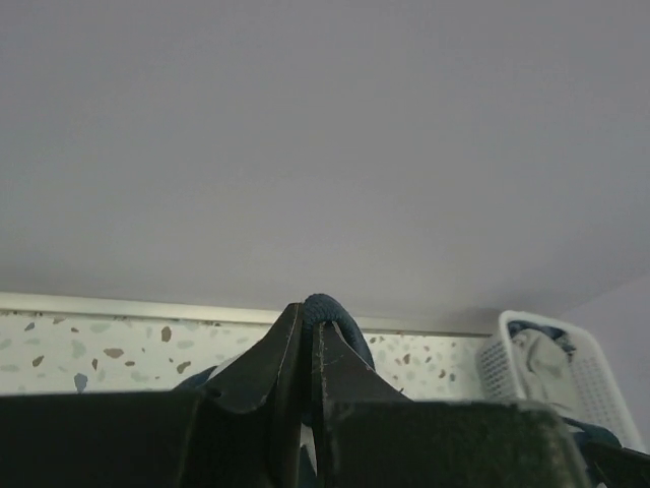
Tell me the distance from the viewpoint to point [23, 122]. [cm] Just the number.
28.0
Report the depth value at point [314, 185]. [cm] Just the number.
37.9
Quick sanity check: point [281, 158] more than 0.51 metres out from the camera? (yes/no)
no
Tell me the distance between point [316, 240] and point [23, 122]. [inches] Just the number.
11.1
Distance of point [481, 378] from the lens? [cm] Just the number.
70.1
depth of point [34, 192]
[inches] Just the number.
13.3
